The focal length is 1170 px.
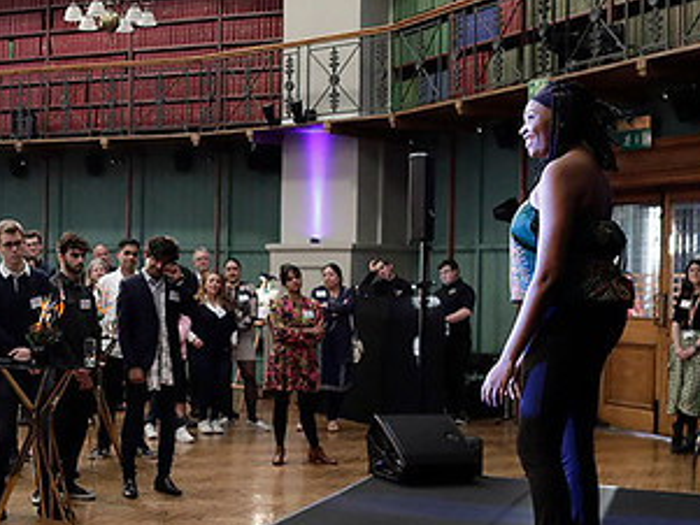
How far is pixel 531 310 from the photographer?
290 cm

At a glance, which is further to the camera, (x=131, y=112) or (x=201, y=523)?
(x=131, y=112)

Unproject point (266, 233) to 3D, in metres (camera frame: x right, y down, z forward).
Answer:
(-0.92, -0.31, 12.67)

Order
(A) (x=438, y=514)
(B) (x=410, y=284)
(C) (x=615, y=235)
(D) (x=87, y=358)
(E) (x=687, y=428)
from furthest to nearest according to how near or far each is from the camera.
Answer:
1. (B) (x=410, y=284)
2. (E) (x=687, y=428)
3. (D) (x=87, y=358)
4. (A) (x=438, y=514)
5. (C) (x=615, y=235)

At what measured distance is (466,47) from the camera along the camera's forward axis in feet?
34.4

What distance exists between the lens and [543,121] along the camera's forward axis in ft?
10.0

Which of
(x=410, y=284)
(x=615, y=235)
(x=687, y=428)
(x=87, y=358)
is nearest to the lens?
(x=615, y=235)

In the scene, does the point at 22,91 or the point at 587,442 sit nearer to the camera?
the point at 587,442

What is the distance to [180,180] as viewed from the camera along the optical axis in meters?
13.0

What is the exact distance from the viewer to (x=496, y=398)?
113 inches

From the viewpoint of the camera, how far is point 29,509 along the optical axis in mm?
5611

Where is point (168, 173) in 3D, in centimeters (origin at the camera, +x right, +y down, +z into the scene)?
(-204, -101, 1302)

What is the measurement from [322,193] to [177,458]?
4.87 meters

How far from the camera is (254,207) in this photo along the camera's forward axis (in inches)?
501

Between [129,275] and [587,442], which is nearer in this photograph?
[587,442]

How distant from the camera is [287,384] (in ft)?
23.5

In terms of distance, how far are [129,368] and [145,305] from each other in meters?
0.36

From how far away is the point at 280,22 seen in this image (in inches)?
488

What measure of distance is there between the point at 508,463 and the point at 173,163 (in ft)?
22.1

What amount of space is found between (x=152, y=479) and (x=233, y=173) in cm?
658

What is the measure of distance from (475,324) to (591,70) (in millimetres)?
3325

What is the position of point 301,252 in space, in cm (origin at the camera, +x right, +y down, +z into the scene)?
(-51, -10, 1186)

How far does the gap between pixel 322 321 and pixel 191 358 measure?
58.7 inches
